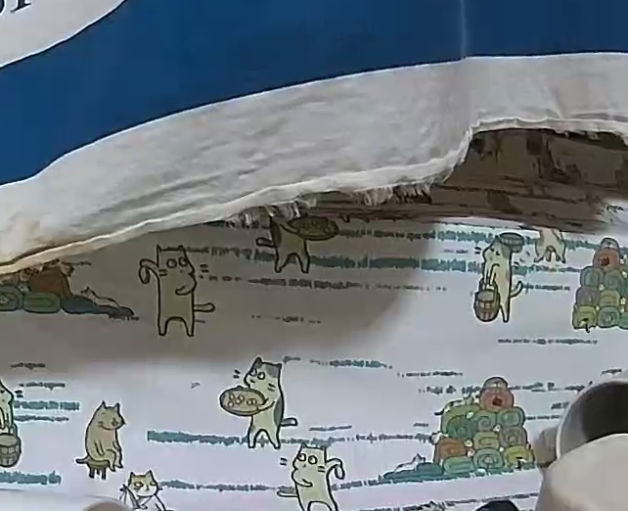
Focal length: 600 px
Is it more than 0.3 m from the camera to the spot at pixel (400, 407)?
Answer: yes
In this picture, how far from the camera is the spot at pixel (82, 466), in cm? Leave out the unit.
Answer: 31.0
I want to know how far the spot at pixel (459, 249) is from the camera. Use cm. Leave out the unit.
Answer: 36.2
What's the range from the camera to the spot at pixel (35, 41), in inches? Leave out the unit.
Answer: 10.1
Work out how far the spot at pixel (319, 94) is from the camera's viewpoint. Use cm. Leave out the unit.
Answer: 23.2
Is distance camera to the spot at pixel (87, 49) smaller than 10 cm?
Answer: no
